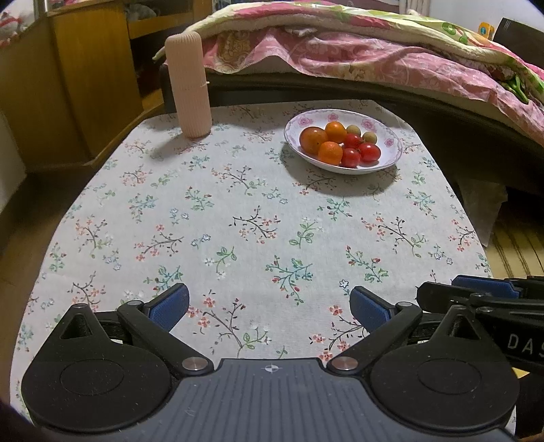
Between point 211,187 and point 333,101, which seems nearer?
point 211,187

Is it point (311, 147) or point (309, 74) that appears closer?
point (311, 147)

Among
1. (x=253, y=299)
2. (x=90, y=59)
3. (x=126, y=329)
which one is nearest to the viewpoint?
(x=126, y=329)

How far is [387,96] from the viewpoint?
0.41 metres

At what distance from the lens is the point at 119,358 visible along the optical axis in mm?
55

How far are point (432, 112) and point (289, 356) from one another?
52.6 centimetres

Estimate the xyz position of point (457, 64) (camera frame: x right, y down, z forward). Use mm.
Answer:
(419, -372, 361)

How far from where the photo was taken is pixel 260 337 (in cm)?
20.6

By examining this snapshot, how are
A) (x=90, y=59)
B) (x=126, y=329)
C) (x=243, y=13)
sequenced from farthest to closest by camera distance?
(x=90, y=59)
(x=243, y=13)
(x=126, y=329)

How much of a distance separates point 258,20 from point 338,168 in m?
0.31

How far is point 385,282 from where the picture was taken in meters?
0.23

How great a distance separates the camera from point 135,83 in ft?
2.39

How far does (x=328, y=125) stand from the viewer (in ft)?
1.14

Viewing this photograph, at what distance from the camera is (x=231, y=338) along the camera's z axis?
0.672 feet

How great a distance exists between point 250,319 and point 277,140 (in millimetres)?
292

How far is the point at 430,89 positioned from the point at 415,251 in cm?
36.0

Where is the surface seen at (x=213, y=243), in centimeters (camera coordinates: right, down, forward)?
(-6.3, 1.5, 26.9)

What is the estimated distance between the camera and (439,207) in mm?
293

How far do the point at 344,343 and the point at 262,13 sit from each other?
499 millimetres

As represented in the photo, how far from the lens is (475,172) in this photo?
0.50 meters

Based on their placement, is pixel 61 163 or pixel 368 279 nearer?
pixel 368 279

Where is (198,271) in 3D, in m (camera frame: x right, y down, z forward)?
(-0.073, 0.042, 0.247)

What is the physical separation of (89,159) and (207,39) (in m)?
0.53
